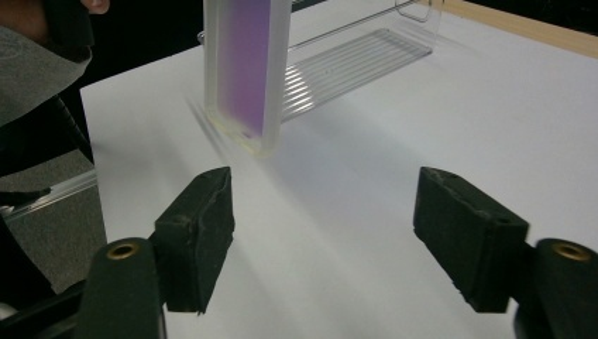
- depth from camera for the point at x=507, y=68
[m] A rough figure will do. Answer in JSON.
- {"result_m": 0.33}
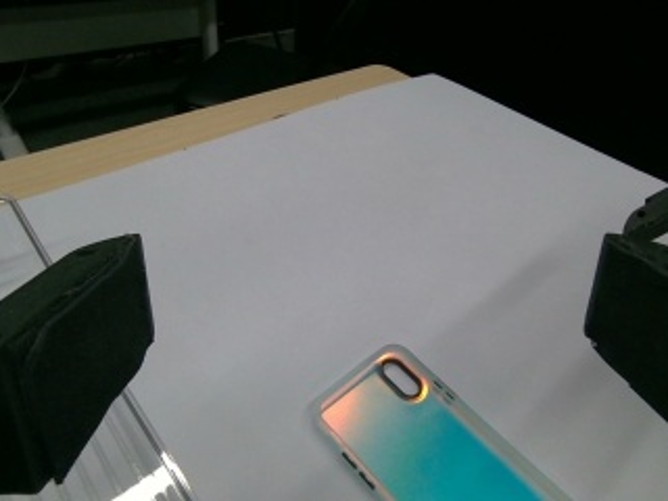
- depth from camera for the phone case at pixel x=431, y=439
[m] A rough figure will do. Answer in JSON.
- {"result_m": 0.25}
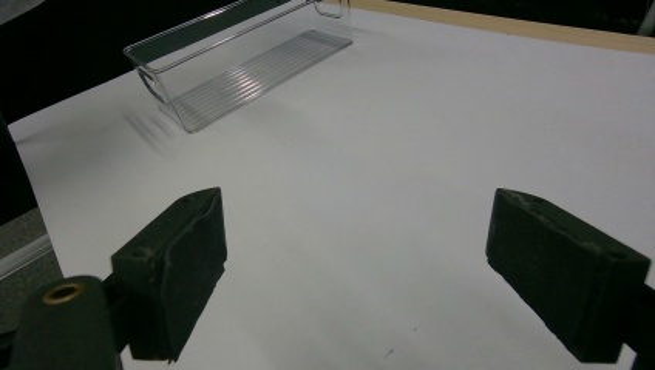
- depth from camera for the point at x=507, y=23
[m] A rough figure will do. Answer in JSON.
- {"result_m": 0.46}
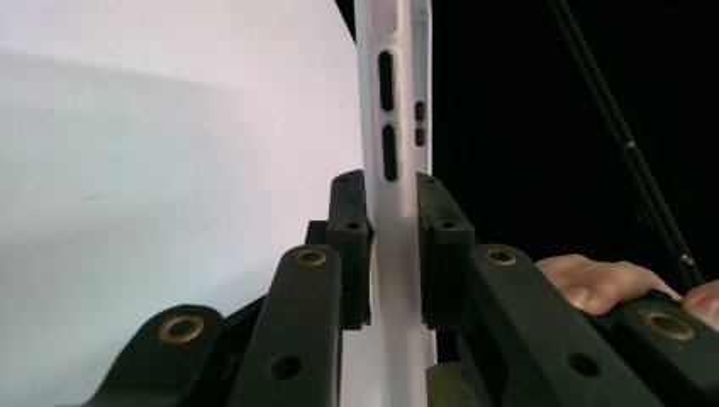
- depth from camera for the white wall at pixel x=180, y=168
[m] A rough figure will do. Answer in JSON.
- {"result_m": 0.19}
